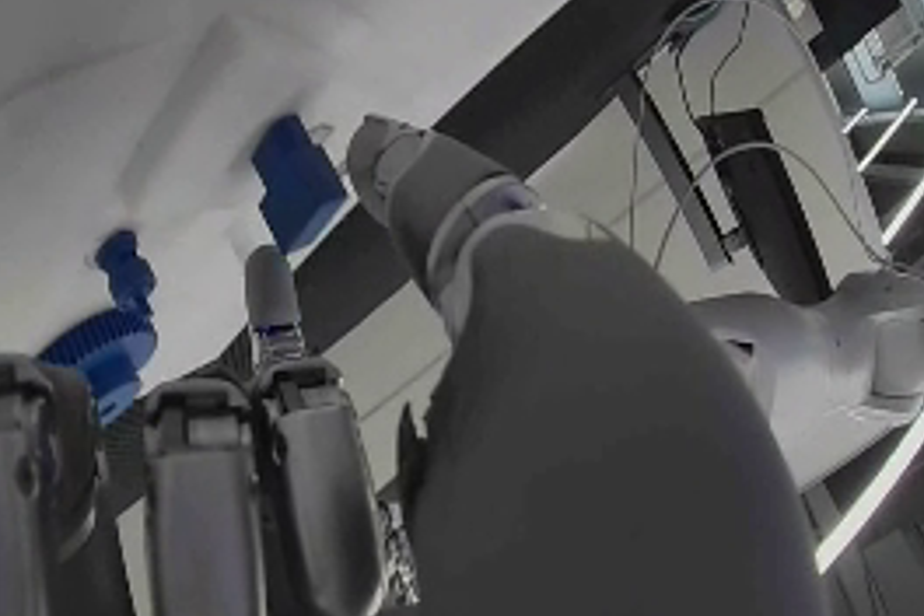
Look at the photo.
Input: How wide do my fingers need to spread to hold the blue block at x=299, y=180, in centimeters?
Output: My estimate is 2.2 cm.
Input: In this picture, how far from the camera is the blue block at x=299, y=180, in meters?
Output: It's roughly 0.124 m from the lens.
